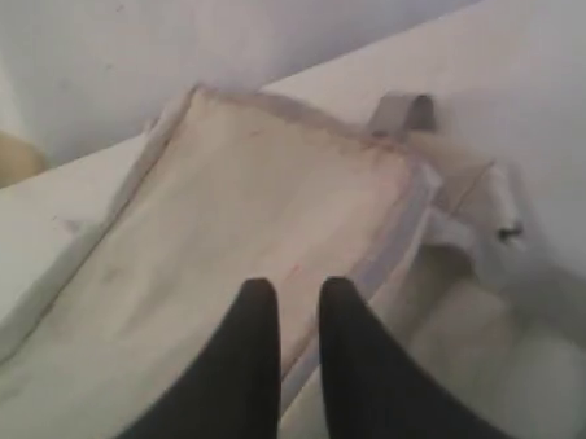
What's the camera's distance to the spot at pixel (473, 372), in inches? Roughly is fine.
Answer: about 16 inches
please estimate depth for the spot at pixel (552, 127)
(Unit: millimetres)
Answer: about 519 millimetres
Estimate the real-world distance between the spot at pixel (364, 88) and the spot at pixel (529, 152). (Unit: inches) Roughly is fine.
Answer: about 9 inches
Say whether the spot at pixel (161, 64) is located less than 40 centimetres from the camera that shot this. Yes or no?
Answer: no
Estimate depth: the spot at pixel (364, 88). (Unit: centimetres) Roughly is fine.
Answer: about 68 centimetres
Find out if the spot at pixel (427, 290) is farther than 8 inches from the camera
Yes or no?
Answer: yes
